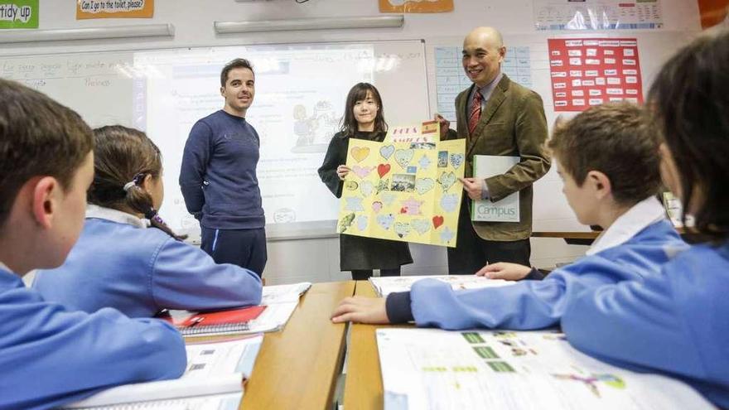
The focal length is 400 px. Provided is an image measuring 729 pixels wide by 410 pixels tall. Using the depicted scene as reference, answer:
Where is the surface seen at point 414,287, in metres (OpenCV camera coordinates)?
(0.09, 0.15, 0.74)

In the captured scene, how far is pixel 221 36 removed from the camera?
2.72m

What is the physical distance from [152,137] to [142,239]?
222 cm

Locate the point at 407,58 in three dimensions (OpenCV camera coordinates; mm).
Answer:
(295, -1014, 2748)

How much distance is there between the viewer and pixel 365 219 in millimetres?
2039

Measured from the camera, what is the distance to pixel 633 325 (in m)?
0.48

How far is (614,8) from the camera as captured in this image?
2.91 metres

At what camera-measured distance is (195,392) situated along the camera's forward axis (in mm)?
490

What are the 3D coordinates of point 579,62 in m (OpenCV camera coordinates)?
(1.55, -1.02, 2.86)

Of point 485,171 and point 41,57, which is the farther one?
point 41,57

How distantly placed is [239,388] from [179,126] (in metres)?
2.56

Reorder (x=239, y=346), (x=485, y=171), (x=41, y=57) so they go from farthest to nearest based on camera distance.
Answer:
(x=41, y=57)
(x=485, y=171)
(x=239, y=346)

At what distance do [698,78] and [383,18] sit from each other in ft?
8.26

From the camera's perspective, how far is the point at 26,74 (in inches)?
106

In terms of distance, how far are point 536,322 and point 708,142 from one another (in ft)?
1.18

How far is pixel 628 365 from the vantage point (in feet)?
1.64

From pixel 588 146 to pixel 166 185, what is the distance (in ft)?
8.41

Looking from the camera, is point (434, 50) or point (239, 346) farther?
point (434, 50)

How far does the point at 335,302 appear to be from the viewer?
1005mm

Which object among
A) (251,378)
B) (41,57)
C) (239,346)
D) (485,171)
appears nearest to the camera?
(251,378)

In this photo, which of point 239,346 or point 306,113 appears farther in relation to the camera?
point 306,113

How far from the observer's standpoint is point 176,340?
21.8 inches

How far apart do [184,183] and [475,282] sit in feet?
5.27
